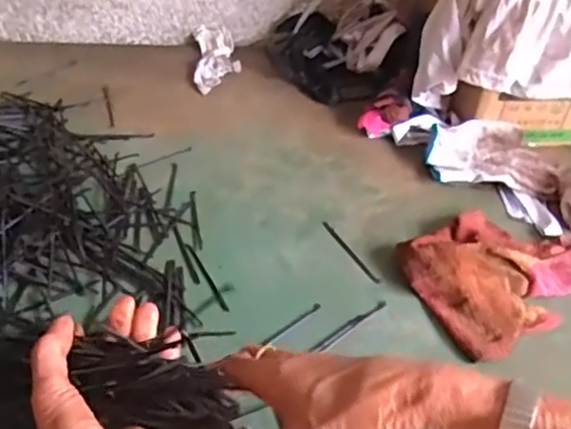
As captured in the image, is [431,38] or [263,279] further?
[431,38]

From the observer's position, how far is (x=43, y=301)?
64.4 centimetres

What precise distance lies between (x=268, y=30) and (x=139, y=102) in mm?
304

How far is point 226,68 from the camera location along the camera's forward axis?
1029mm

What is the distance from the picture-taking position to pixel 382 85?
101.4cm

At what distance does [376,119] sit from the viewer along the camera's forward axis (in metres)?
0.931

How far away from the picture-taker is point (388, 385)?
346mm

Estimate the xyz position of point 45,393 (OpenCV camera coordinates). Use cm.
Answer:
(-13.7, 10.2, 36.6)

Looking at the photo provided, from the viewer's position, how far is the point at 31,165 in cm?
80.4

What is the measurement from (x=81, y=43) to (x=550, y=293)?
82.5 cm

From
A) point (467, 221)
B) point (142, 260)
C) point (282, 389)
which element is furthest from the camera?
point (467, 221)

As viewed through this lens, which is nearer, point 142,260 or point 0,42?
point 142,260

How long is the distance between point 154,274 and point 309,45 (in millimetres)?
549

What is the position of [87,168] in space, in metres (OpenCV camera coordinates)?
(-0.248, -0.058, 0.807)

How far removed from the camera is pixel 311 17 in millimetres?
1073

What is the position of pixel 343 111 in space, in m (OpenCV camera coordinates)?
(0.085, -0.152, 0.964)

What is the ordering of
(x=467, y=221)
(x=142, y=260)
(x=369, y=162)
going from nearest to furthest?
(x=142, y=260) → (x=467, y=221) → (x=369, y=162)

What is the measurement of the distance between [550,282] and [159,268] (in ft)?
1.403

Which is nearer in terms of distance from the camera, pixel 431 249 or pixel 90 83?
pixel 431 249

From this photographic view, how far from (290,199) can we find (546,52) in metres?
0.369

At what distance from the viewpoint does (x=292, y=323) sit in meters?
0.655

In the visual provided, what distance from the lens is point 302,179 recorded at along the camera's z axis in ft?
2.750

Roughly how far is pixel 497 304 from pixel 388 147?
31.0cm
